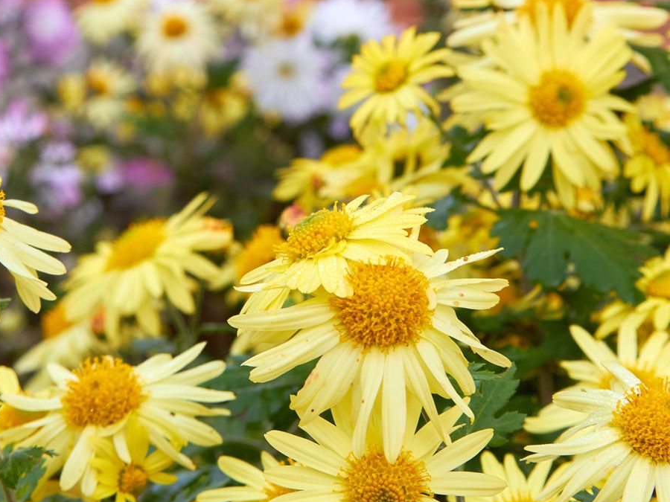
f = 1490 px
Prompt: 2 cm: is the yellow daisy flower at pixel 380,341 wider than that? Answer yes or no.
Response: yes

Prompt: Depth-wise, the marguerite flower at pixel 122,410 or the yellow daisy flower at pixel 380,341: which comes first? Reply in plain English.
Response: The yellow daisy flower is the nearer one.

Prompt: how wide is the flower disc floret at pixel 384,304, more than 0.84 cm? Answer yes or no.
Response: yes

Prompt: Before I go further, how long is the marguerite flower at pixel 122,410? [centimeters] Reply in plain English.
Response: It measures roughly 5.4 cm.

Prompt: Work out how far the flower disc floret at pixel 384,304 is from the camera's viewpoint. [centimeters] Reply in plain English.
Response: 29.9 cm, roughly.

